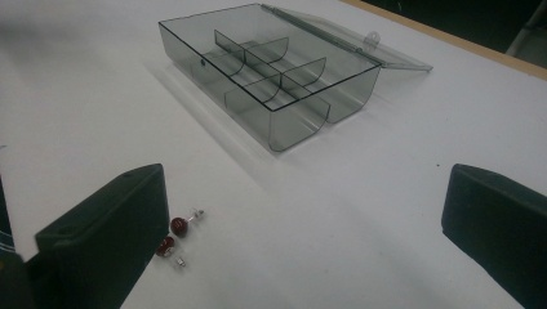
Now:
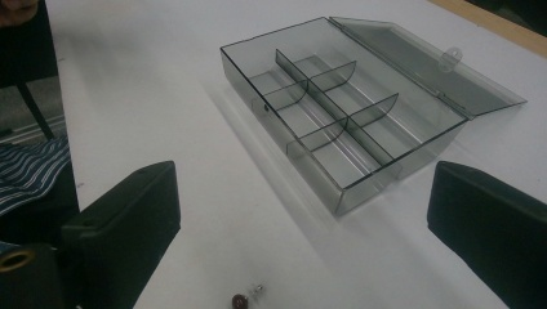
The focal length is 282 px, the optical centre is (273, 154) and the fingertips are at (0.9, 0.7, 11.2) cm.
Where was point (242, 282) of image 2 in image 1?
[182, 209]
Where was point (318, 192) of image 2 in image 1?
[256, 135]
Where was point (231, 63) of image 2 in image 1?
[169, 32]
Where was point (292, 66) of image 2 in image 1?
[229, 41]
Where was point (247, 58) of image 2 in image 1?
[186, 36]
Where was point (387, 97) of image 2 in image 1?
[316, 60]
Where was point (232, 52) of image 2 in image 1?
[171, 26]
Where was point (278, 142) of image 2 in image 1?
[218, 103]
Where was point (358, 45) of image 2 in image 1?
[288, 23]
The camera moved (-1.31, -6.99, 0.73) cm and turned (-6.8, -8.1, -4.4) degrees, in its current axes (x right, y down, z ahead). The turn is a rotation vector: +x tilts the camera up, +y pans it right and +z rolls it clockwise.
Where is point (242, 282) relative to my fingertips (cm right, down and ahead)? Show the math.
Same point in image 1: (182, 209)
Lens distortion: small
Without the rotation = (182, 209) rotated by (6.8, 8.1, 4.4) degrees = (223, 168)
Disparity in y = 168 - 282 = -114 px
Pixels from centre = 168 - 154 = 14 px
Depth = (focal length · move down - pixels from centre · move ahead) / disparity = (282 · (-6.99) - 14 · 0.73) / (-114) = (-1971.18 - 10.22) / (-114) = -1981.4 / (-114) = 17.4 cm
Right of the camera = (x - centre x) · depth / focal length = (242 - 273) · 17.4 / 282 = -1.9 cm
Down from the camera = (y - centre y) · depth / focal length = (282 - 154) · 17.4 / 282 = 7.9 cm
From the fingertips = (right, down, depth) - fingertips = (-1.9, 7.9, 17.4) - (0.9, 0.7, 11.2) = (-2.8, 7.2, 6.2) cm
Would closing now pinch that exact spot? no
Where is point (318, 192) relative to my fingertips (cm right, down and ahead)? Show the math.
Same point in image 1: (256, 135)
Lens distortion: small
Without the rotation = (256, 135) rotated by (6.8, 8.1, 4.4) degrees = (299, 101)
Disparity in y = 101 - 192 = -91 px
Pixels from centre = 101 - 154 = -53 px
Depth = (focal length · move down - pixels from centre · move ahead) / disparity = (282 · (-6.99) - (-53) · 0.73) / (-91) = (-1971.18 - (-38.69)) / (-91) = -1932.49 / (-91) = 21.2 cm
Right of the camera = (x - centre x) · depth / focal length = (318 - 273) · 21.2 / 282 = 3.4 cm
Down from the camera = (y - centre y) · depth / focal length = (192 - 154) · 21.2 / 282 = 2.9 cm
From the fingertips = (right, down, depth) - fingertips = (3.4, 2.9, 21.2) - (0.9, 0.7, 11.2) = (2.5, 2.2, 10.0) cm
Would closing now pinch that exact spot? no
